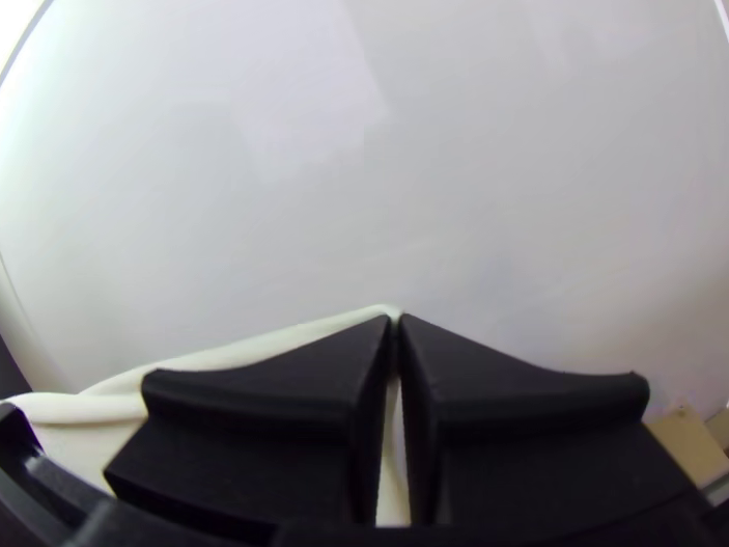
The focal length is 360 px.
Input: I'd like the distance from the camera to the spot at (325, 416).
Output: Approx. 3.9 centimeters.
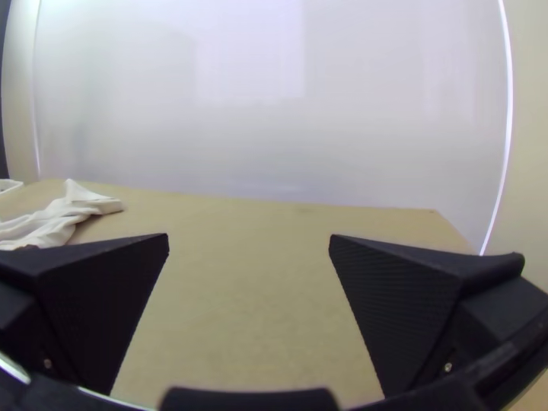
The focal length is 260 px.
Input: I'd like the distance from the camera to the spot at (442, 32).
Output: Approx. 46.2 centimeters.
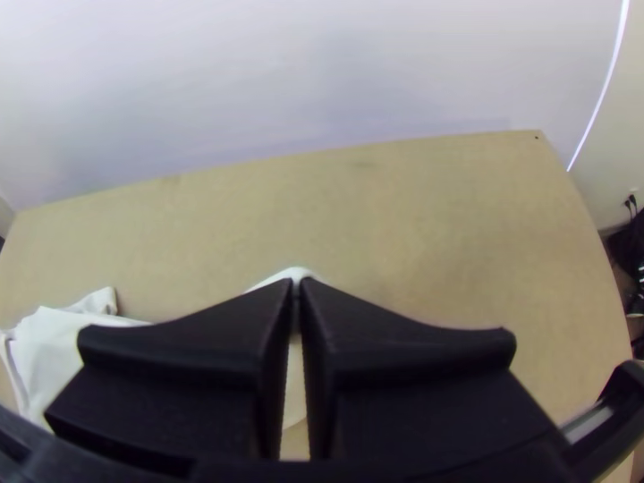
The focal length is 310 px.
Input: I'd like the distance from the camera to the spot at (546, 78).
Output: Approx. 41.3 centimeters.
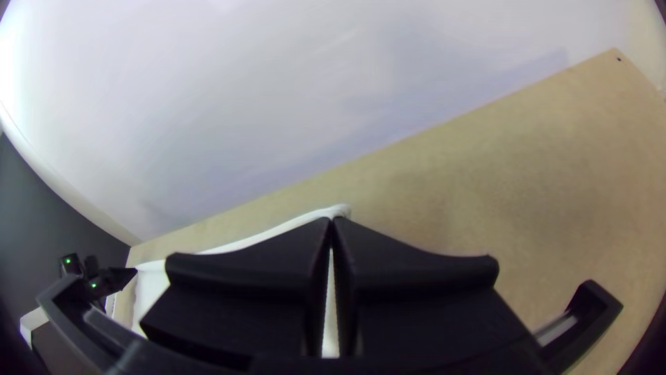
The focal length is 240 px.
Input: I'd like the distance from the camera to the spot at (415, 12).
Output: Approx. 22.2 centimeters.
